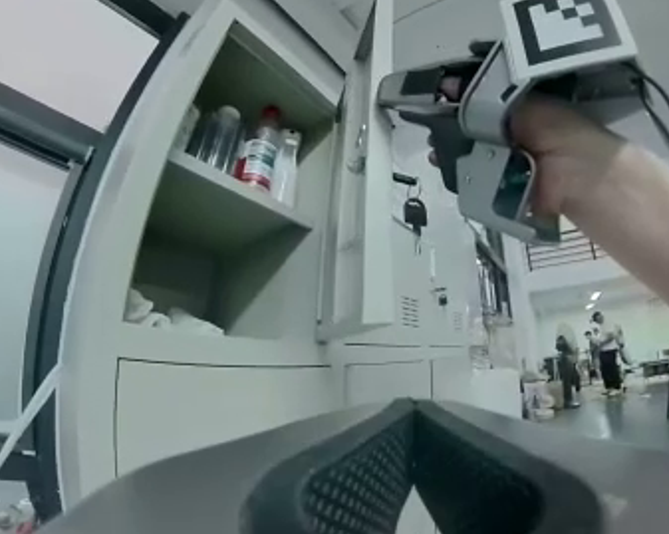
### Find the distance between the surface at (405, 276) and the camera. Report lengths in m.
Depth: 0.630 m.

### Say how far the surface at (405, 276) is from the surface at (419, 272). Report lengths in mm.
They're about 73 mm apart.

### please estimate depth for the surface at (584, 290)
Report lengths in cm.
About 512.5 cm from the camera.

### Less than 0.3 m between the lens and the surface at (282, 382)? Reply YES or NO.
NO

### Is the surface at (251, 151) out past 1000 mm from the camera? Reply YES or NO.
NO

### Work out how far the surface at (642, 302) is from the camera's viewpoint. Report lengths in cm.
I'd say 426.9 cm.

